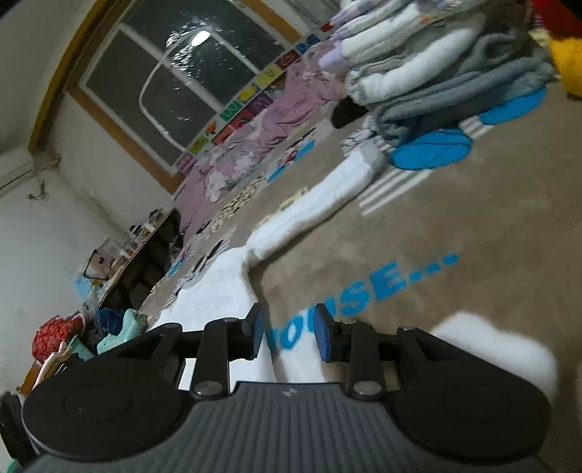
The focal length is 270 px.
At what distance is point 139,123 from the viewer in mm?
1779

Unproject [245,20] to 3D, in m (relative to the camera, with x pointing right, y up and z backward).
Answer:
(-0.277, 1.479, -1.307)

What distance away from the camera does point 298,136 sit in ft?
3.145

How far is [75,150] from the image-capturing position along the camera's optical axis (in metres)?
1.919

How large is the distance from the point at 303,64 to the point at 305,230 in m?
1.482

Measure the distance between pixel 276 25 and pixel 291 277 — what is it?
1.811 m

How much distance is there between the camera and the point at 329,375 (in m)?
0.143

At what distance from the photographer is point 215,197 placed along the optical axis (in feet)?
4.556

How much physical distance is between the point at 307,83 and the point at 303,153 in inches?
37.76

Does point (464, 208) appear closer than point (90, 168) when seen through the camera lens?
Yes

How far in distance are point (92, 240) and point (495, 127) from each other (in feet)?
7.960

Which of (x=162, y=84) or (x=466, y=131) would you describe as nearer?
(x=466, y=131)

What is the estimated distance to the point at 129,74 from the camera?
154.5 cm

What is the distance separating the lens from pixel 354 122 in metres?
0.554

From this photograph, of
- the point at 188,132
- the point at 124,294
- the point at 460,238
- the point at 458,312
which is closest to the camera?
the point at 458,312

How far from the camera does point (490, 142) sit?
17.7 cm

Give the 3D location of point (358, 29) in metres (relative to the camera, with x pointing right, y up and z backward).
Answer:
(0.082, 0.251, -0.232)
